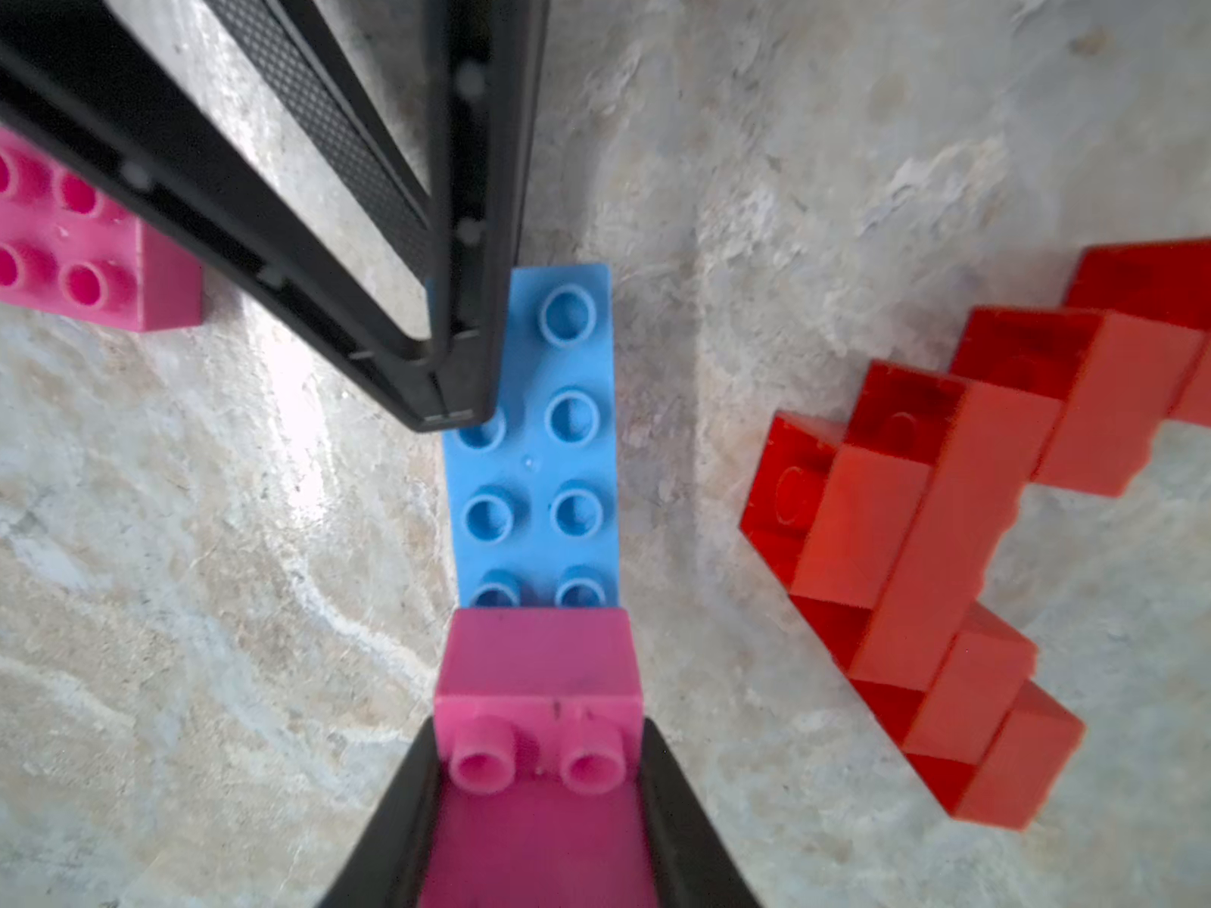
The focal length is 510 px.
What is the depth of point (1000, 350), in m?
0.112
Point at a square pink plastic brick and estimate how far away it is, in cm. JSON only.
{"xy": [70, 256], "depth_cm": 10.6}
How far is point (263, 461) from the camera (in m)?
0.135
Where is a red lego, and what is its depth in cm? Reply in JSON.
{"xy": [1105, 361], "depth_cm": 9.5}
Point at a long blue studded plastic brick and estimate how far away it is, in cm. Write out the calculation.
Position in the image: (534, 464)
Endpoints: (443, 439), (615, 434)
Size in the image = √((615 − 443)² + (439 − 434)²) = 172 px
Actual size ≈ 3.1 cm
Distance = focal length × actual size / size in the image = 510 × 3.1 / 172 = 9.2 cm
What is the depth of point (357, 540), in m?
0.141
